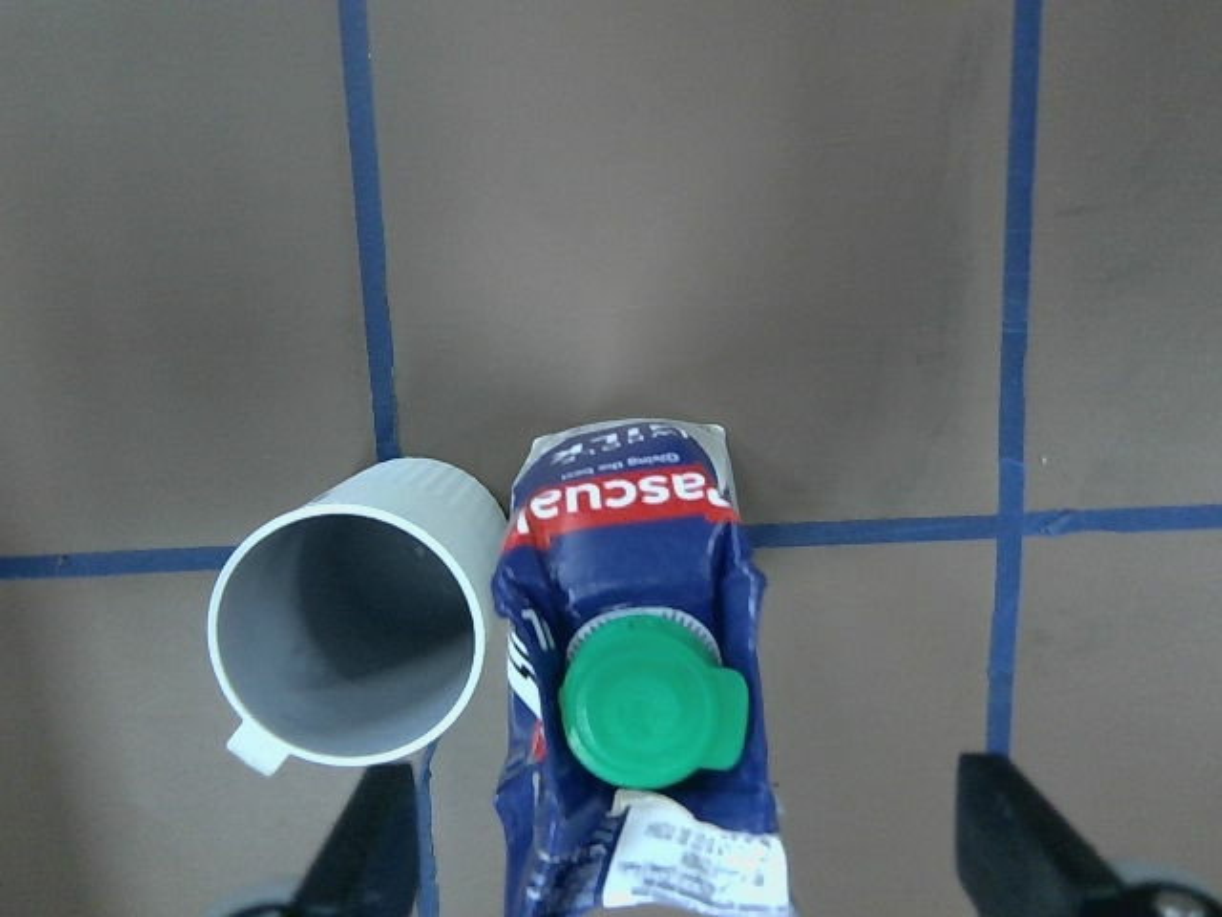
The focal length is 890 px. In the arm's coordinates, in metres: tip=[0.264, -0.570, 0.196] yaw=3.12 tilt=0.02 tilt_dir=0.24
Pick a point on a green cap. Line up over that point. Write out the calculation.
Green cap: pixel (652, 707)
Spot straight below the gripper: (679, 771)
Error right in the picture ≈ -0.004 m
Error up in the picture ≈ 0.012 m
Picture right, in the arm's axes = (cos(yaw), sin(yaw)) = (cos(3.12), sin(3.12)) = (-1.000, 0.022)
Picture up, in the arm's axes = (-sin(yaw), cos(yaw)) = (-0.022, -1.000)
Move = error right × picture right + error up × picture up = -0.004 × (-1.000, 0.022) + 0.012 × (-0.022, -1.000) = (0.004, -0.012) m
New position = tip + move = (0.264, -0.570) + (0.004, -0.012) = (0.268, -0.582) m
Distance to move = √(0.004² + (-0.012)²) = 0.013 m
Lined up before the move (within 0.02 m)? 0.013 < 0.02, so yes
